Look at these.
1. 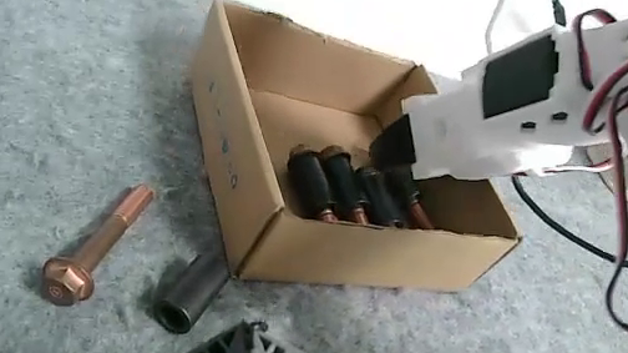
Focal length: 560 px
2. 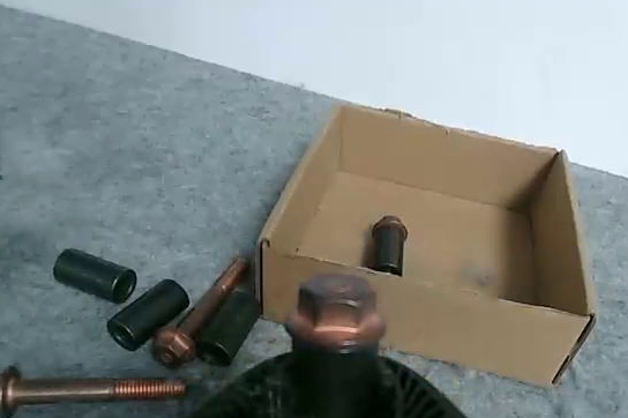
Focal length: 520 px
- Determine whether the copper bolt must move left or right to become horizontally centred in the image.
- Right
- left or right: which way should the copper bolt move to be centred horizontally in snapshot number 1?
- Right
